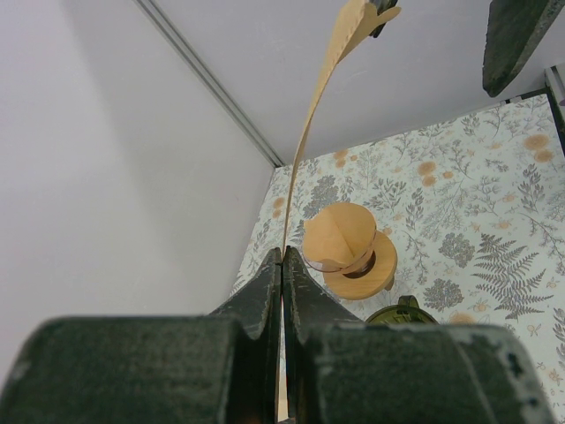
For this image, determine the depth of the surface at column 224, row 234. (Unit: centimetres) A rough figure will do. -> 90cm.
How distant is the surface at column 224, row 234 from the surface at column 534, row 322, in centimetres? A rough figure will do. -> 67cm.
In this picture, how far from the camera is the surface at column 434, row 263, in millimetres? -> 617mm.
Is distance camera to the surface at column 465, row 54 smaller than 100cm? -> Yes.
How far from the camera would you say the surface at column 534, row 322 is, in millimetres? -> 483mm.
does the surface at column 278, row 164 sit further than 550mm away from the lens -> Yes.
